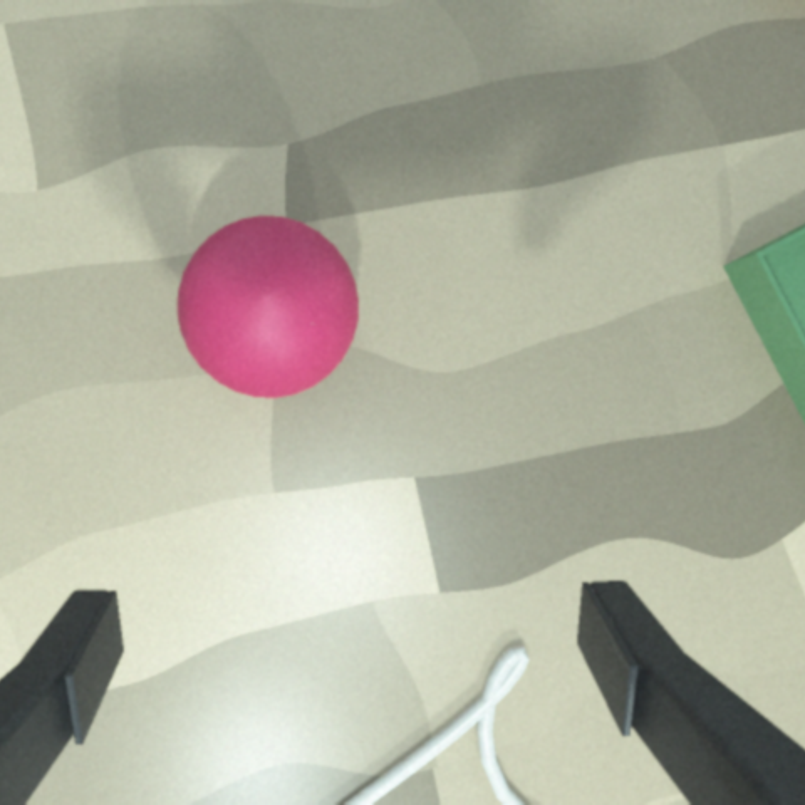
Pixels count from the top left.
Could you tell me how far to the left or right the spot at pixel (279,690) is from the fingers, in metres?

Just about 0.03 m left.

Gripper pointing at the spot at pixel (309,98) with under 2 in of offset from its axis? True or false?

False.

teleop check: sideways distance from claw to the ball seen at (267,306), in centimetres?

Probably 3 cm left.

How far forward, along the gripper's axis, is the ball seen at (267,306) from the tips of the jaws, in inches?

Around 4 in to go.

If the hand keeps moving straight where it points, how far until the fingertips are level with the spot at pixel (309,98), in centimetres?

Estimated 21 cm.

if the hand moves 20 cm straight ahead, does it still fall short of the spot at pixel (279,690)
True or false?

False.

